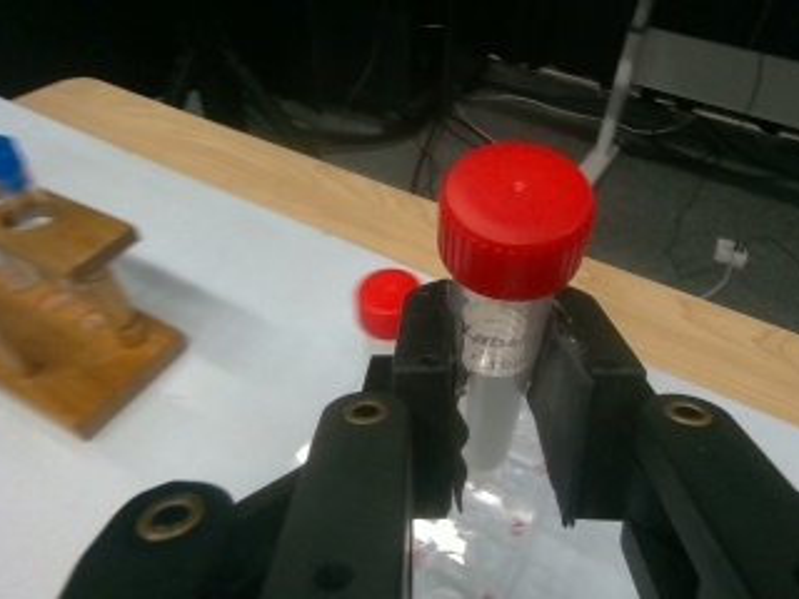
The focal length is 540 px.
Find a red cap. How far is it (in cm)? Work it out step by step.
Location: (385, 288)
Endpoints: (369, 331), (396, 269)
Size in pixels = √((396 - 369)² + (331 - 269)²) = 68 px
Real size ≈ 2.0 cm
Distance from the camera = focal length · real size / size in pixels = 540 · 2.0 / 68 = 15.9 cm
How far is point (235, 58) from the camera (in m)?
1.394
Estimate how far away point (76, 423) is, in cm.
24.9
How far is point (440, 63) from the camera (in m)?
1.628
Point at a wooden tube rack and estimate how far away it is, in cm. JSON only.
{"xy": [51, 333], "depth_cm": 28.3}
